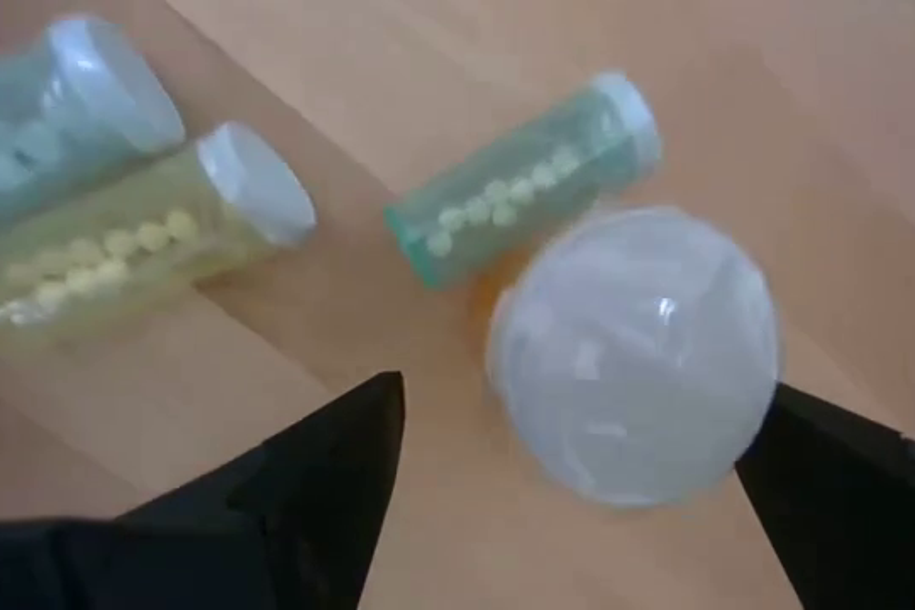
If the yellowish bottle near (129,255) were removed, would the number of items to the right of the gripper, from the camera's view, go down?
no
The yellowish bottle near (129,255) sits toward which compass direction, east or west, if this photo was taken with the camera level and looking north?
west
